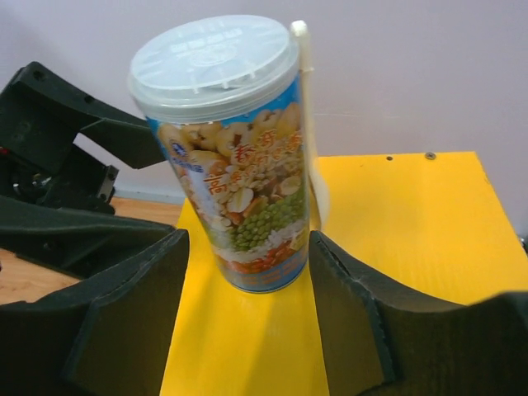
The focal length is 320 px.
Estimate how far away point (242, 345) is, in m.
0.185
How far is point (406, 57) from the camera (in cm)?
41.3
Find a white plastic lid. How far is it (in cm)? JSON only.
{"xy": [211, 69], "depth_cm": 11.0}
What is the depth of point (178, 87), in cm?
10.6
